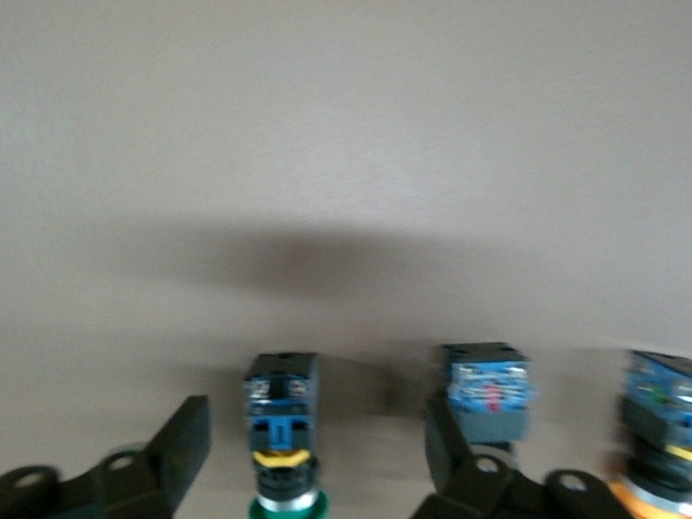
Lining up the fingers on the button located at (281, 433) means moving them 0.7 inches to the left and 0.7 inches down.
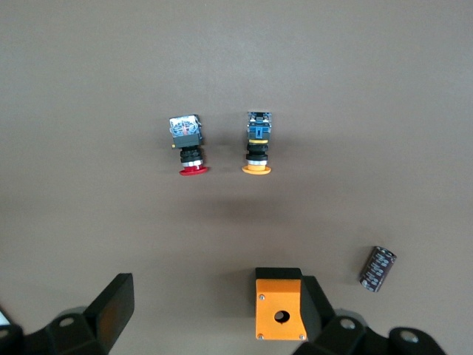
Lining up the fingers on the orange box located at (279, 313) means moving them 2.8 inches to the right and 6.2 inches down.
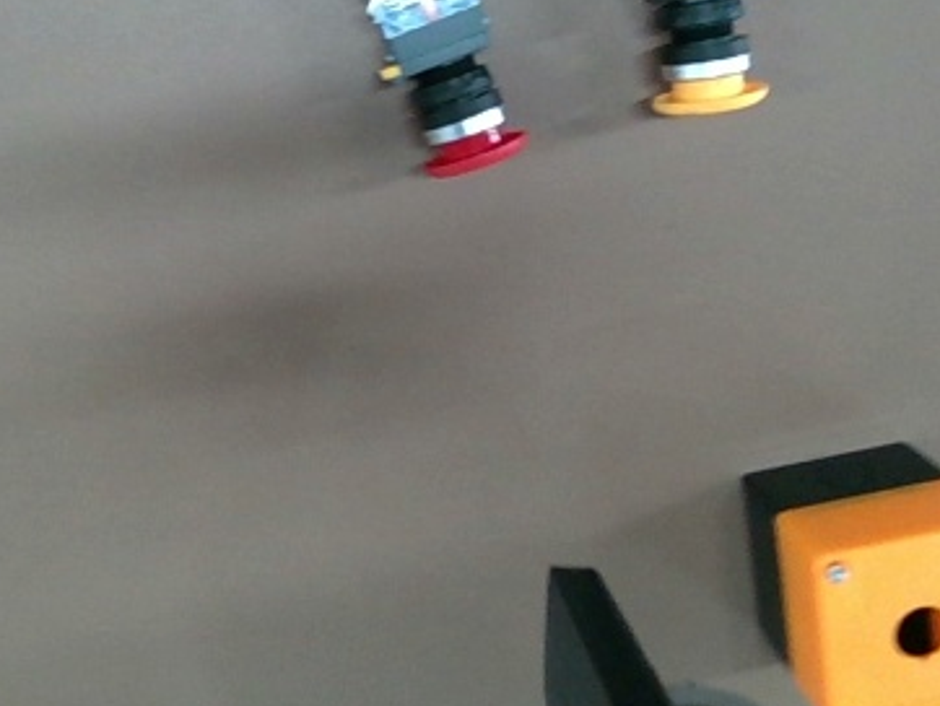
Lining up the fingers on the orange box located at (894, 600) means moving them 8.4 inches to the right and 3.7 inches down.
